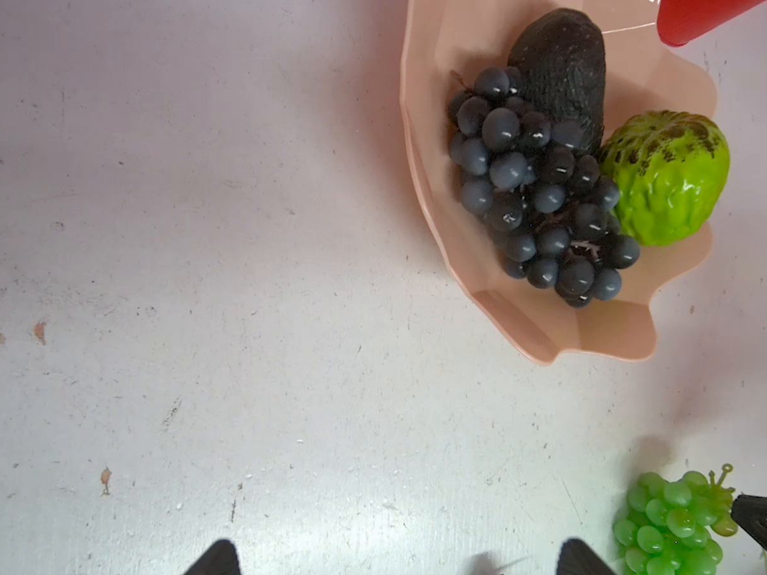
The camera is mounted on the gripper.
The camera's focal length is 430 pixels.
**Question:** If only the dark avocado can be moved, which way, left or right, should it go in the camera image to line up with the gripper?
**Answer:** left

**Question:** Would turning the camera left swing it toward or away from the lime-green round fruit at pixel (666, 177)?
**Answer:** away from

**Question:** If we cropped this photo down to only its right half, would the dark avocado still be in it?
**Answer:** yes

